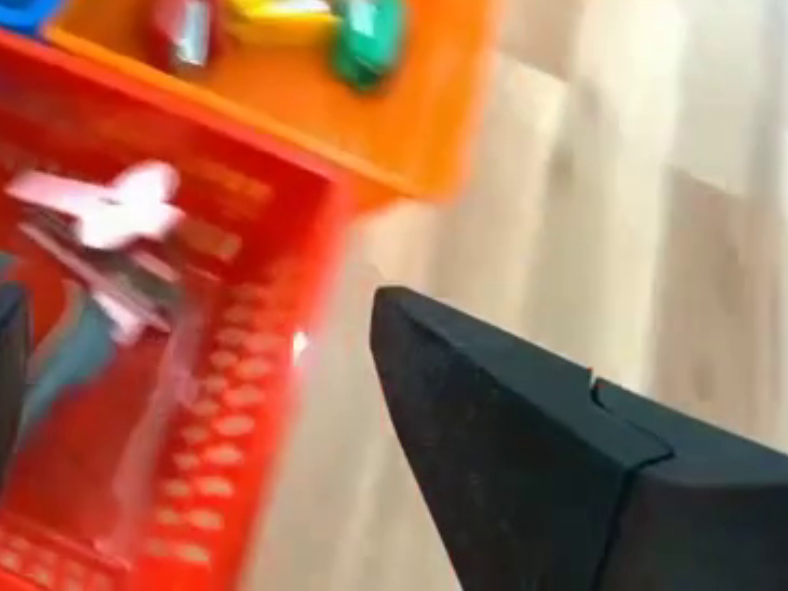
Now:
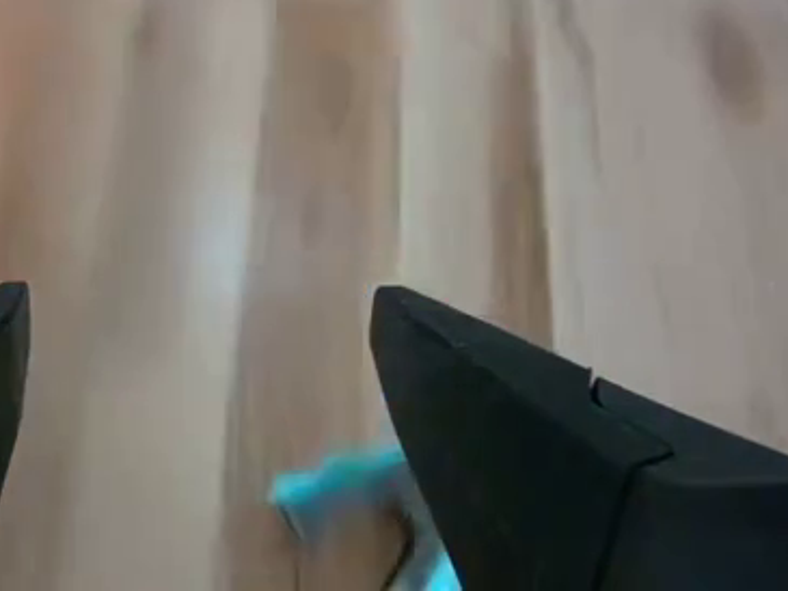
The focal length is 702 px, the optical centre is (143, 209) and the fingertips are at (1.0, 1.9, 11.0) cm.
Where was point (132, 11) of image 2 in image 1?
[549, 143]
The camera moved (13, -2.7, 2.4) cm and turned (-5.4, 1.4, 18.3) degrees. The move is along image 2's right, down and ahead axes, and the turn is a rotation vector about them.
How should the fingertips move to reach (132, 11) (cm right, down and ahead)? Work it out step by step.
Match in image 1: (549, 143)
Lens distortion: small
Corrected for the turn = (549, 143) rotated by (5.4, -1.4, -18.3) degrees = (483, -46)
Parallax in x = 483 - 132 = 351 px
Pixels from centre = 483 - 143 = 340 px
Depth = (focal length * move right - pixels from centre * move ahead) / parallax = (702 * 13 - 340 * 2.4) / 351 = (9126 - 816) / 351 = 8310 / 351 = 23.7 cm
Right of the camera = (x - centre x) * depth / focal length = (132 - 143) * 23.7 / 702 = -0.4 cm
Down from the camera = (y - centre y) * depth / focal length = (11 - 209) * 23.7 / 702 = -6.7 cm
From the fingertips = (right, down, depth) - fingertips = (-0.4, -6.7, 23.7) - (1.0, 1.9, 11.0) = (-1.4, -8.6, 12.7) cm
Between the fingers? no
